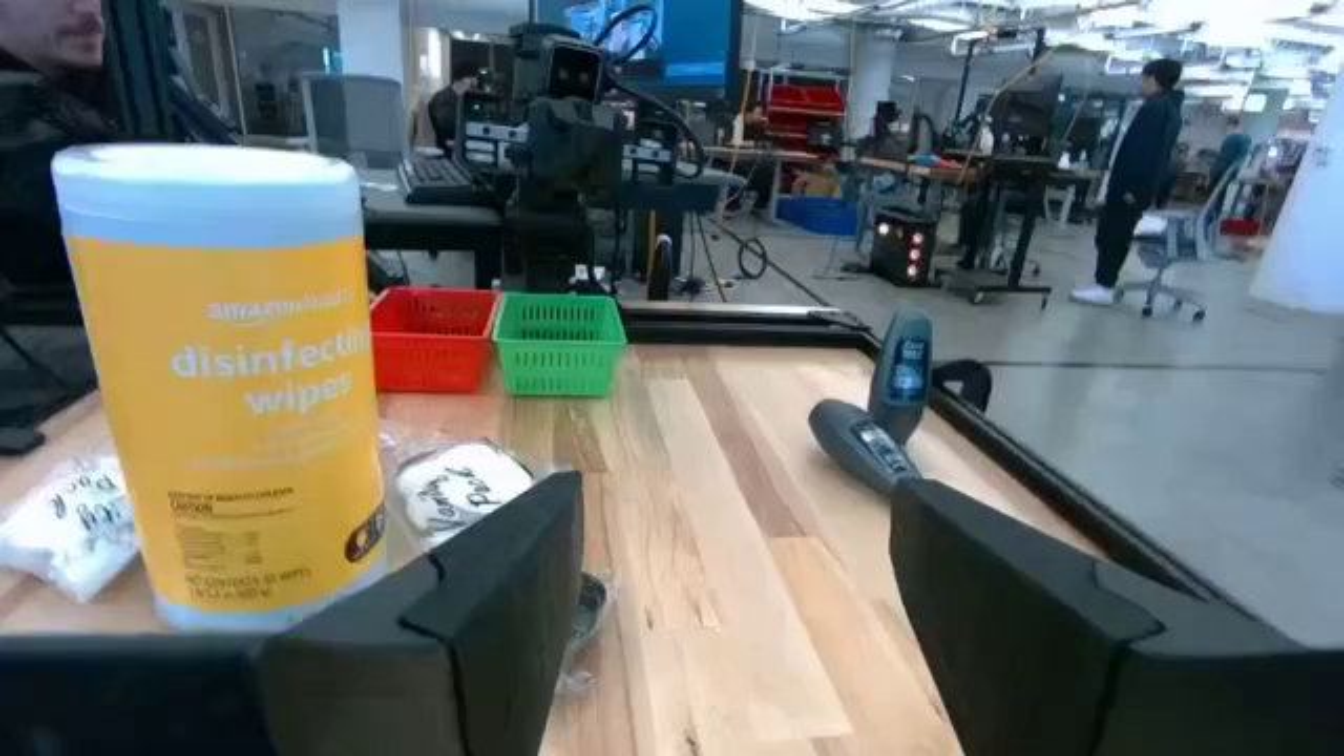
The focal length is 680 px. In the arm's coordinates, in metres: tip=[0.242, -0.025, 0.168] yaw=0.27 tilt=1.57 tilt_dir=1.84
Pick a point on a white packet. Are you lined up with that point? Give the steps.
White packet: pixel (68, 528)
Going straight down, the gripper lands: below the image
Error right in the image ≈ -0.297 m
Error up in the image ≈ 0.193 m
Image right, in the arm's axes = (cos(yaw), sin(yaw)) = (cos(0.27), sin(0.27)) = (0.964, 0.267)
Image up, in the arm's axes = (-sin(yaw), cos(yaw)) = (-0.267, 0.964)
Move = error right × image right + error up × image up = -0.297 × (0.964, 0.267) + 0.193 × (-0.267, 0.964) = (-0.338, 0.107) m
Target = tip + move = (0.242, -0.025) + (-0.338, 0.107) = (-0.096, 0.082) m
Distance to move = √((-0.338)² + 0.107²) = 0.355 m
Lined up (within 0.02 m)? 0.355 ≥ 0.02, so no
